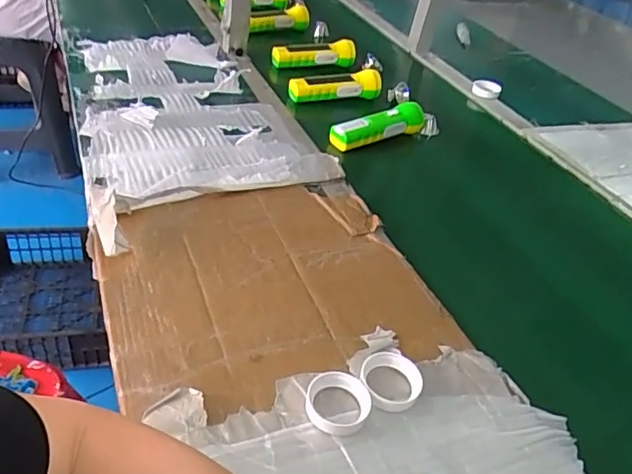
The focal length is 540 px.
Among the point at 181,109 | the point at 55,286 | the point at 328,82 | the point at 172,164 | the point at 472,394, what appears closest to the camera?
the point at 472,394

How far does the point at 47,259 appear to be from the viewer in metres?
1.346

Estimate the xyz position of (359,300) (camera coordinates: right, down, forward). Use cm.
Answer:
(4.5, 6.5, 55.8)

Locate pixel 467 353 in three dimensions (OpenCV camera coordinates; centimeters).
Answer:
(14.2, 11.0, 51.9)

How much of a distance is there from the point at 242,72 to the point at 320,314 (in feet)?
1.390

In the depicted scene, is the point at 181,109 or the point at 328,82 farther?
the point at 328,82

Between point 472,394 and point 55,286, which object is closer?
point 472,394

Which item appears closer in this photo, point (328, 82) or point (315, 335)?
point (315, 335)

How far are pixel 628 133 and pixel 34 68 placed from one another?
116.6cm

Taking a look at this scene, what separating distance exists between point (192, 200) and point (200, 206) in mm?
12

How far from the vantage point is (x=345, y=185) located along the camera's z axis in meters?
0.705

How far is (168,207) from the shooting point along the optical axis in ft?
2.008

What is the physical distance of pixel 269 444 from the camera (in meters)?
0.423

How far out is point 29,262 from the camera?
132.2cm

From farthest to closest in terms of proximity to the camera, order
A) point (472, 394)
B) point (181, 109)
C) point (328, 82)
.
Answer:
point (328, 82) > point (181, 109) > point (472, 394)

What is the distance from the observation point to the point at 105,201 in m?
0.530

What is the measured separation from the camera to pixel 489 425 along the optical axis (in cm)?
46.3

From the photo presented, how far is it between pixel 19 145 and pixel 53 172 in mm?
129

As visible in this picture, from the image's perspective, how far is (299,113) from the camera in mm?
850

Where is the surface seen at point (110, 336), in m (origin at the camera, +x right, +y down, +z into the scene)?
(-0.185, 0.090, 0.477)

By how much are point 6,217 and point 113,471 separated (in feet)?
4.614

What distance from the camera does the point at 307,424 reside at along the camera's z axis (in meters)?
0.442

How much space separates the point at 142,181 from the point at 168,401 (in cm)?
29.0
